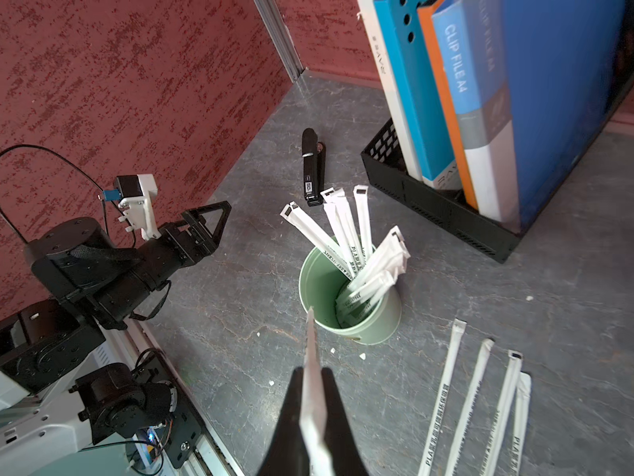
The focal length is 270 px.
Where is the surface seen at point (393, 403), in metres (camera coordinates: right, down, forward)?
(0.105, 0.212, 0.373)

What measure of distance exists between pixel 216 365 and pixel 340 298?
281 mm

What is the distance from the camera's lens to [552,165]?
13.78 inches

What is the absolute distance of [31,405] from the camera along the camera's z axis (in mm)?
342

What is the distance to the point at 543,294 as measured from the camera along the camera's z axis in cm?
35.8

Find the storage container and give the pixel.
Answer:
[376,330]

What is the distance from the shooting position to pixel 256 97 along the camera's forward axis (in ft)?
2.398

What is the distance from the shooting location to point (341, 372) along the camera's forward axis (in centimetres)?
41.2

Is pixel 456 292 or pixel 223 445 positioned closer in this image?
pixel 456 292

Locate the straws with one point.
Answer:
[312,346]

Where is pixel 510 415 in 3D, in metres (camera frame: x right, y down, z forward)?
(0.233, 0.198, 0.324)

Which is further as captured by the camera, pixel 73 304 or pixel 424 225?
pixel 424 225

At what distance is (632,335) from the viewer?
31.4 cm

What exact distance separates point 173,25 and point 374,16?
0.491 m

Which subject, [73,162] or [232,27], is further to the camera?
[232,27]

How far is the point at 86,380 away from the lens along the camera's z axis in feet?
1.278

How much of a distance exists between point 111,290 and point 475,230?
474mm

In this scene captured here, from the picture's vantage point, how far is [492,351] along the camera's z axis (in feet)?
1.164

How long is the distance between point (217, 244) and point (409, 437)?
357 mm
